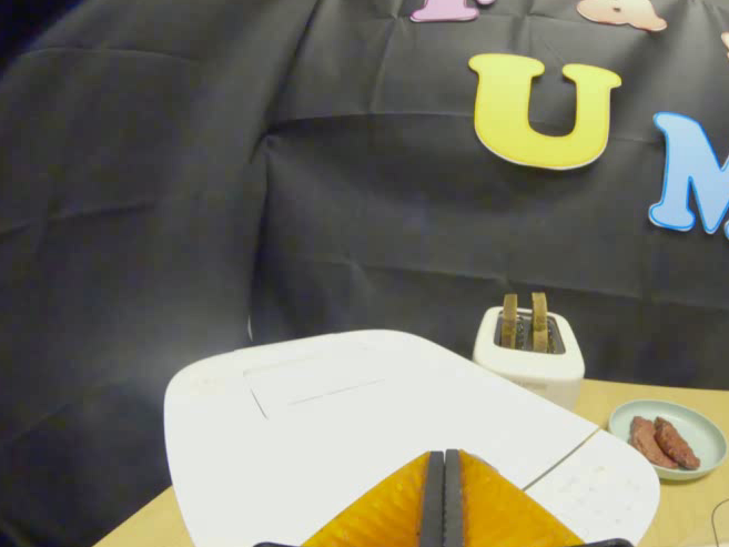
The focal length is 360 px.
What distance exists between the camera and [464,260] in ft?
2.460

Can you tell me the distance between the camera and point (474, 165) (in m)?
0.711

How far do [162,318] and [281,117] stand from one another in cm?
67.8

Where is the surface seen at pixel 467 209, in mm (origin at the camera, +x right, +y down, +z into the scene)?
(217, -161, 730)

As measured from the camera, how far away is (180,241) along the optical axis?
0.759m

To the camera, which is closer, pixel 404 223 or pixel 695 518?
pixel 695 518

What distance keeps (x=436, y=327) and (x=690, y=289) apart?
60.2 cm

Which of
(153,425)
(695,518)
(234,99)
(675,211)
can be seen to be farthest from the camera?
(234,99)

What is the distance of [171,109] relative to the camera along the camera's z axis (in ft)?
2.114

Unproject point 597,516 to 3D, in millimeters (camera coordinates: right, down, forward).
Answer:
(86, 109, 85)

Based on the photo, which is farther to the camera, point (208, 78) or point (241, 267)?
point (241, 267)

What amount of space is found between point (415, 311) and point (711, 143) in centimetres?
84.8

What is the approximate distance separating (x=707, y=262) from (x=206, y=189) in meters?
1.163

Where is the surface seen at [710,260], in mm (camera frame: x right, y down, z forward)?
(717, -55, 482)

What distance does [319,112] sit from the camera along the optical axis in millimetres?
869

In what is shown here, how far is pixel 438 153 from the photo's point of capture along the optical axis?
0.743m

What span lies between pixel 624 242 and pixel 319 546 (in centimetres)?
77.1

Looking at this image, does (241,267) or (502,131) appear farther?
(241,267)

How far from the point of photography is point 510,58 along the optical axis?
637mm

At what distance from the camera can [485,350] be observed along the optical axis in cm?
40.5

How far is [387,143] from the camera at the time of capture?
2.609 feet

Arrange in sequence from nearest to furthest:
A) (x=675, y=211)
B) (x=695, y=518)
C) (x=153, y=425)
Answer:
1. (x=695, y=518)
2. (x=675, y=211)
3. (x=153, y=425)

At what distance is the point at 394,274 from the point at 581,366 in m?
0.535
